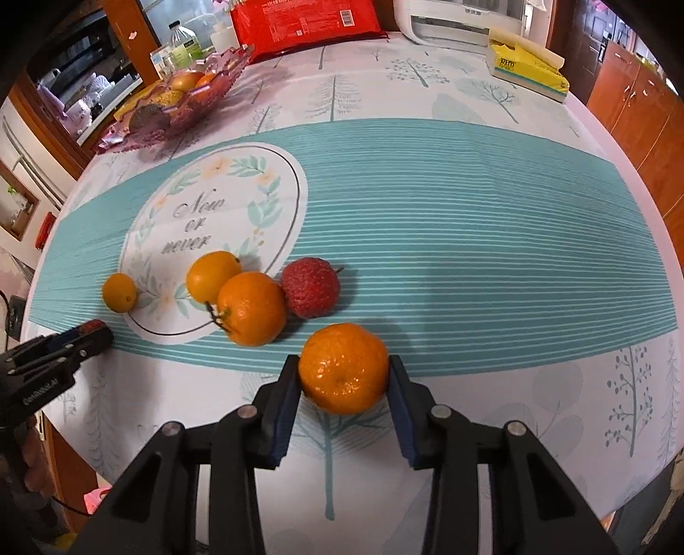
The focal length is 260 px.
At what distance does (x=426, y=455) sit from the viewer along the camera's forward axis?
6.4 cm

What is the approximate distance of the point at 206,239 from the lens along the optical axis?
0.181 m

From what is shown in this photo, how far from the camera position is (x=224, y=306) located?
120 millimetres

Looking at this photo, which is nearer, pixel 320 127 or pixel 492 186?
pixel 492 186

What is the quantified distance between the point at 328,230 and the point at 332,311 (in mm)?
55

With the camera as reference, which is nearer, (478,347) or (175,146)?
(478,347)

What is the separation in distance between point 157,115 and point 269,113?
0.131 meters

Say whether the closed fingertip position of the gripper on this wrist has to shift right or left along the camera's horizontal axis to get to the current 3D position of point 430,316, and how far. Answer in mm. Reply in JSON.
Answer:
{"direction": "right", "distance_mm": 48}

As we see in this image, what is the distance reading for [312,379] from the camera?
0.329 feet

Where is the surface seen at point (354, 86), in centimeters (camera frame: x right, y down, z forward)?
(1.4, -25.8, 24.8)

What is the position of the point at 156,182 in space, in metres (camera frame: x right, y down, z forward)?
(-0.221, -0.131, 0.230)

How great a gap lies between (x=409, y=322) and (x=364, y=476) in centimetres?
8.8

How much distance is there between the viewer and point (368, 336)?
109 mm

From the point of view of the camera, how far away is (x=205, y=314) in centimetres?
15.7

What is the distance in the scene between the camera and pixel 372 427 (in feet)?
0.400

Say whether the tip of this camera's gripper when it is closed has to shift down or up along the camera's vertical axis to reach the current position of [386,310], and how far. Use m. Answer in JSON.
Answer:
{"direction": "up", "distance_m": 0.027}

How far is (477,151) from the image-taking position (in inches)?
7.21

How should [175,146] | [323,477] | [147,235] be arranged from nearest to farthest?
[323,477]
[147,235]
[175,146]

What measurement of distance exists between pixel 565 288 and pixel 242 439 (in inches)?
7.91

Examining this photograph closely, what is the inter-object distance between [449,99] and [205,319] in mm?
328

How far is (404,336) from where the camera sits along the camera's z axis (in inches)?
5.40

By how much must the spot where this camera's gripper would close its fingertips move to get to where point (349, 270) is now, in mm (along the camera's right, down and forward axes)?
(3, -50, 27)

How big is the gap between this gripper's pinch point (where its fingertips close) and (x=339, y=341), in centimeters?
3.1

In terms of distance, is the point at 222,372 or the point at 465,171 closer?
the point at 222,372

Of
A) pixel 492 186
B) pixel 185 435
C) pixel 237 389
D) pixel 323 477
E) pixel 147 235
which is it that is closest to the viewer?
pixel 185 435

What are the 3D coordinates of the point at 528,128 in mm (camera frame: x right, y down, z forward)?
(210, -187, 194)

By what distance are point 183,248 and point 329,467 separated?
18.9 centimetres
